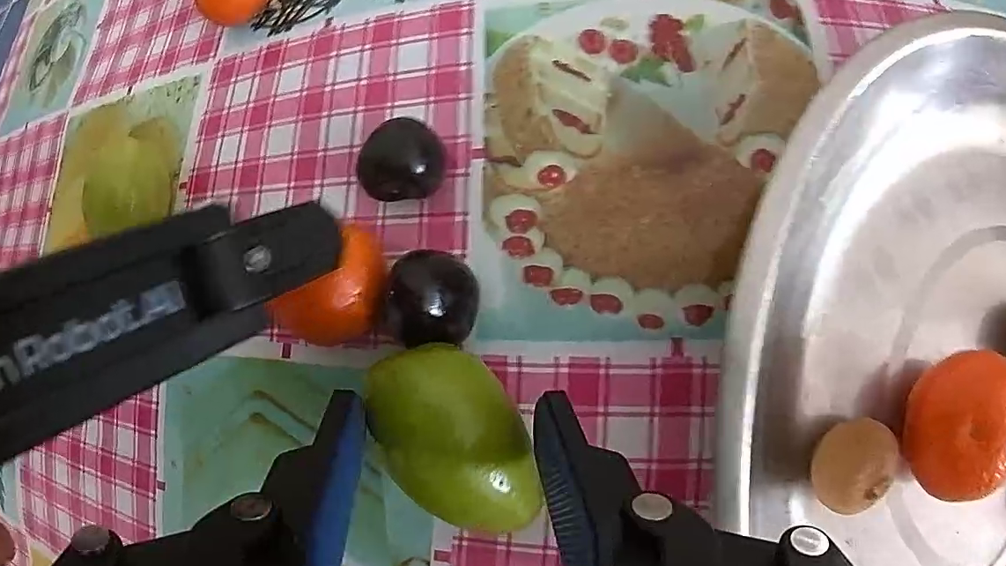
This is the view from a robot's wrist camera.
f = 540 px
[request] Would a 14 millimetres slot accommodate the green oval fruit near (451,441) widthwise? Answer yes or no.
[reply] No.
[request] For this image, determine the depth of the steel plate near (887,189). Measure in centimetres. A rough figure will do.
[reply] 12 centimetres.
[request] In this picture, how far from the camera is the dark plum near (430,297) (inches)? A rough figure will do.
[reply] 5 inches.
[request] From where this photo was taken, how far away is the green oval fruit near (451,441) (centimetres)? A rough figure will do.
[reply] 11 centimetres.
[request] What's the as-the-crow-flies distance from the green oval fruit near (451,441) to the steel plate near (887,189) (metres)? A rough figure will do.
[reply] 0.14 metres.
